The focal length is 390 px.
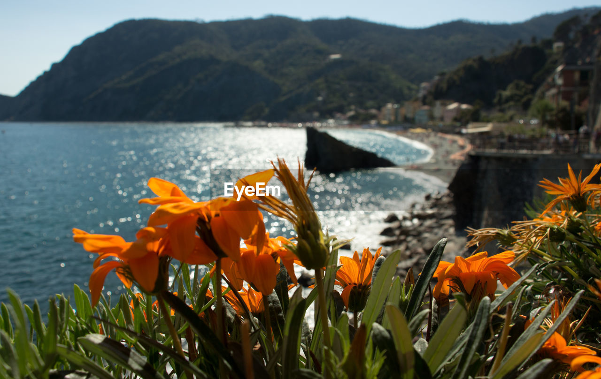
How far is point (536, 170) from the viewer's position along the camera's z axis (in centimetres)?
1385

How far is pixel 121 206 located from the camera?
2728cm

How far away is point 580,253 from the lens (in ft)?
4.81

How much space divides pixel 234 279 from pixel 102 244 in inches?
11.7

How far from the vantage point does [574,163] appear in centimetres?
1298

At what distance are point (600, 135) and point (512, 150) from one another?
3025mm

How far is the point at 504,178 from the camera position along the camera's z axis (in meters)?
14.8

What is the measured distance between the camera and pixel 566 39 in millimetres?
79500

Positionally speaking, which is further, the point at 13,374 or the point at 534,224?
the point at 534,224

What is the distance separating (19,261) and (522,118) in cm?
5139

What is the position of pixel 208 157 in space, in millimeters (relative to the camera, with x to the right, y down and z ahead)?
(-13382, -4597, 57031)

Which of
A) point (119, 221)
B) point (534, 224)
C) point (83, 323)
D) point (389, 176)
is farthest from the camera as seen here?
point (389, 176)

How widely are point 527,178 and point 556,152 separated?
4.46 ft

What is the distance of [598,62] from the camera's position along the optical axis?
2044 cm

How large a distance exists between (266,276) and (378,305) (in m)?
0.22

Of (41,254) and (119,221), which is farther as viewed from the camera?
(119,221)

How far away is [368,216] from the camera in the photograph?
22609mm

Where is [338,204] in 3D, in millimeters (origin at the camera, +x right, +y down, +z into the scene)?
(2533, 1010, 26031)

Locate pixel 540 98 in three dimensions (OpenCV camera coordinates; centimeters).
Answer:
(2987, -1130, 4891)

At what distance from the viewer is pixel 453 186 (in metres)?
17.6

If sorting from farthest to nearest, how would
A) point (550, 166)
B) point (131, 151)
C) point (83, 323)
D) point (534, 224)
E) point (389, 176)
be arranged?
point (131, 151), point (389, 176), point (550, 166), point (534, 224), point (83, 323)

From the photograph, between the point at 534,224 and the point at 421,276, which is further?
the point at 534,224

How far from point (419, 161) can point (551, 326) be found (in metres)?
44.2
